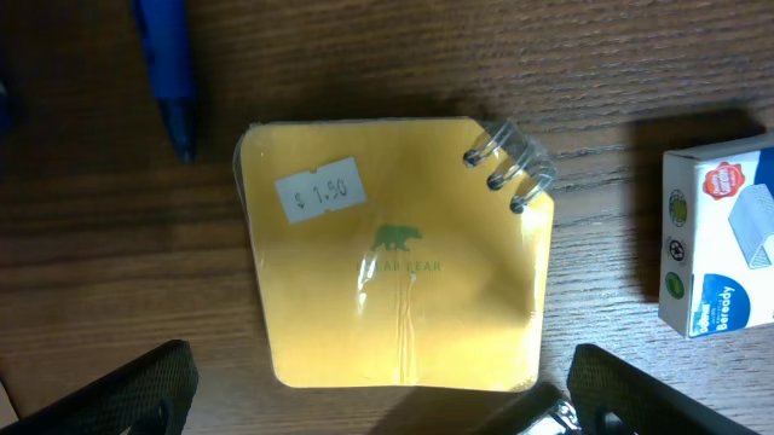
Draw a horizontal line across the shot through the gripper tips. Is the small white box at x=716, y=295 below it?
No.
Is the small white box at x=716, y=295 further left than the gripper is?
no
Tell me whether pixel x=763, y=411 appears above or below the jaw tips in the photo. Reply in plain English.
In the photo, pixel x=763, y=411 is below the jaw tips.
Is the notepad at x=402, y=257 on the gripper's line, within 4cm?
yes
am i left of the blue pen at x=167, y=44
no
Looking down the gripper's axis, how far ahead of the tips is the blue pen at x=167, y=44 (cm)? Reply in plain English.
Looking down the gripper's axis, the fingertips are behind the blue pen at x=167, y=44 by 3.6cm.
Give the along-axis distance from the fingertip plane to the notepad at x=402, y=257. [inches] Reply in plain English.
Along where the gripper points, the separation between its tips and the notepad at x=402, y=257 is 0.8in.
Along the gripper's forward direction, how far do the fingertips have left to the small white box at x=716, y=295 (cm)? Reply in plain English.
The small white box at x=716, y=295 lies ahead of the gripper tips, along the gripper axis, by 1.3cm.
